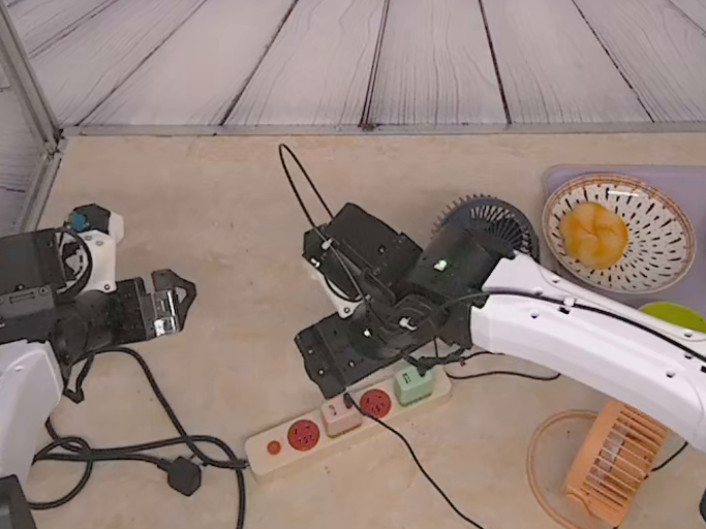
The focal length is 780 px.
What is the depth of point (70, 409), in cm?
94.0
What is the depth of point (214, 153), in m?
1.22
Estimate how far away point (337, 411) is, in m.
0.85
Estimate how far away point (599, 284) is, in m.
1.02
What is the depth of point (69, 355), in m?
0.66
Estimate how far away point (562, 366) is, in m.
0.54
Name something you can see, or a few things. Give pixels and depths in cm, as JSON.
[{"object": "dark grey desk fan", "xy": [503, 225], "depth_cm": 97.0}, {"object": "knotted bread roll", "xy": [594, 235], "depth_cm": 105.4}]
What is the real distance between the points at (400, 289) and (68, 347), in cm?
29.7
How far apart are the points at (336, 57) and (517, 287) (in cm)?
69.0
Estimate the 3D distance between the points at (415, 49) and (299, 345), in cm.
57.3
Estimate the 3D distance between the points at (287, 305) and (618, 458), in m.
0.46
